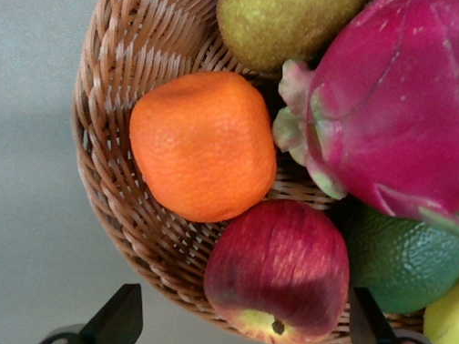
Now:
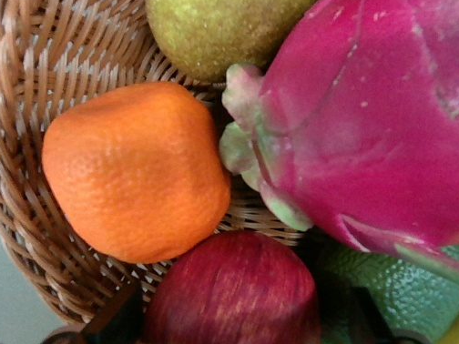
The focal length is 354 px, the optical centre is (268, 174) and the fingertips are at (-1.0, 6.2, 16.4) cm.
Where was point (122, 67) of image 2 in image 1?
[183, 57]
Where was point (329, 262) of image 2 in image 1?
[355, 227]
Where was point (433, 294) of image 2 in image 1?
[443, 255]
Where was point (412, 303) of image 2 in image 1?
[425, 261]
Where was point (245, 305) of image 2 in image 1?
[295, 256]
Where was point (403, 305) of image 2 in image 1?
[418, 262]
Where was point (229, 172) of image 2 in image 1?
[279, 149]
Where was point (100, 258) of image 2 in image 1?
[162, 219]
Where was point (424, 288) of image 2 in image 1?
[436, 250]
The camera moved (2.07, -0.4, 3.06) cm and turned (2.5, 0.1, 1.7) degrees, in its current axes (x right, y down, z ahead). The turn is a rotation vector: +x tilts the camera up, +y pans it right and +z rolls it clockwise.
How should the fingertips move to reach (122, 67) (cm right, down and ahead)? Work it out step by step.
Same point in image 1: (183, 57)
Lens distortion: small
Without the rotation = (183, 57) rotated by (-2.5, -0.1, -1.7) degrees = (180, 76)
Disparity in x = 180 - 122 = 58 px
Pixels from centre = 180 - 268 = -88 px
Depth = (focal length * move right - pixels from centre * move ahead) / disparity = (354 * 2.07 - (-88) * 3.06) / 58 = (732.78 - (-269.28)) / 58 = 1002.06 / 58 = 17.3 cm
Right of the camera = (x - centre x) * depth / focal length = (122 - 268) * 17.3 / 354 = -7.1 cm
Down from the camera = (y - centre y) * depth / focal length = (67 - 174) * 17.3 / 354 = -5.2 cm
From the fingertips = (right, down, depth) - fingertips = (-7.1, -5.2, 17.3) - (-1.0, 6.2, 16.4) = (-6.1, -11.4, 0.9) cm
Between the fingers? no
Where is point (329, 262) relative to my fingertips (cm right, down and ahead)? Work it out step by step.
Same point in image 1: (355, 227)
Lens distortion: small
Without the rotation = (355, 227) rotated by (-2.5, -0.1, -1.7) degrees = (357, 240)
Disparity in x = 357 - 329 = 28 px
Pixels from centre = 357 - 268 = 89 px
Depth = (focal length * move right - pixels from centre * move ahead) / disparity = (354 * 2.07 - 89 * 3.06) / 28 = (732.78 - 272.34) / 28 = 460.44 / 28 = 16.4 cm
Right of the camera = (x - centre x) * depth / focal length = (329 - 268) * 16.4 / 354 = 2.8 cm
Down from the camera = (y - centre y) * depth / focal length = (262 - 174) * 16.4 / 354 = 4.1 cm
From the fingertips = (right, down, depth) - fingertips = (2.8, 4.1, 16.4) - (-1.0, 6.2, 16.4) = (3.8, -2.1, 0.0) cm
Between the fingers? no
